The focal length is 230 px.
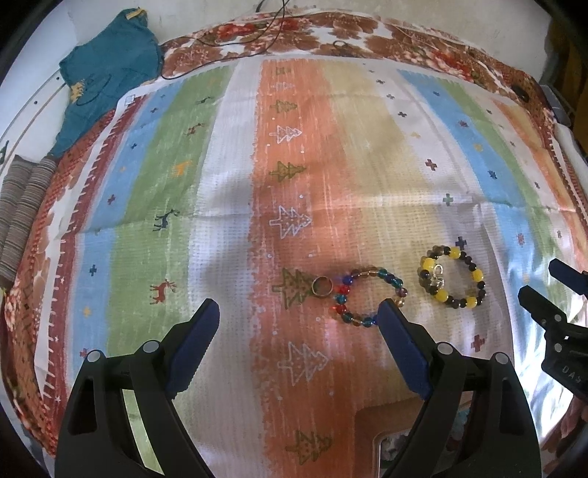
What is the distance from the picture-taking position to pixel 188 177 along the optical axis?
251mm

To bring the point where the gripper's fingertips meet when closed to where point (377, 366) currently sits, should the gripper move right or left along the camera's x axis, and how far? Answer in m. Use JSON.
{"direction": "right", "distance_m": 0.072}

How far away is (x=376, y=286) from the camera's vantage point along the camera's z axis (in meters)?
0.200

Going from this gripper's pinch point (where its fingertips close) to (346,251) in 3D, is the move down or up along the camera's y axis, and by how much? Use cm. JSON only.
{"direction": "up", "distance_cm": 2.6}

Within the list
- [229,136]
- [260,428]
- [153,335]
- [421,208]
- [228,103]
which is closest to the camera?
[260,428]

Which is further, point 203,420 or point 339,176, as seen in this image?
point 339,176

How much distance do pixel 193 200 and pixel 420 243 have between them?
0.837 feet

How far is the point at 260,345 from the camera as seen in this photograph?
17.6cm

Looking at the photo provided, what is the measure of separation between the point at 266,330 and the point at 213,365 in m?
0.060

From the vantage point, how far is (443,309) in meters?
0.186

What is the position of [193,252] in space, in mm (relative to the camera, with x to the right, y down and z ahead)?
(-106, 10, 212)

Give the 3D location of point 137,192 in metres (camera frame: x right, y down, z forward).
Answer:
(-0.221, -0.069, 0.249)

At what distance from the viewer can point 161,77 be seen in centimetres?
39.9

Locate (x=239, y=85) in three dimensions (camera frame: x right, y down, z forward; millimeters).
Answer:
(-108, -290, 333)

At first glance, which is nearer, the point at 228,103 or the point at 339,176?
the point at 339,176

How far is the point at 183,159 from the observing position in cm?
26.5

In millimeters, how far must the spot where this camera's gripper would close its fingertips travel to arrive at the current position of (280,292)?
71

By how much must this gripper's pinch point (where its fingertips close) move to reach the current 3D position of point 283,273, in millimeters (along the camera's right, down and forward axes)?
(-13, -7, 76)

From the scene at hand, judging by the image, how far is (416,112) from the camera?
0.301 metres

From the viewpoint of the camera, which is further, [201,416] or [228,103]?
[228,103]

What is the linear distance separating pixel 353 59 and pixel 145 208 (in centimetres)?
53.6

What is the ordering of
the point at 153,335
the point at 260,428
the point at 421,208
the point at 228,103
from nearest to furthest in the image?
the point at 260,428
the point at 153,335
the point at 421,208
the point at 228,103

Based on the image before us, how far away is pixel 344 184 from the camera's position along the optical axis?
242 mm

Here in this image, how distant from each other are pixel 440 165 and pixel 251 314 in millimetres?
298

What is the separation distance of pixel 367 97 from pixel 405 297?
0.324 metres

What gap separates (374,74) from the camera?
0.358 metres

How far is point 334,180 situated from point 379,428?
259 mm
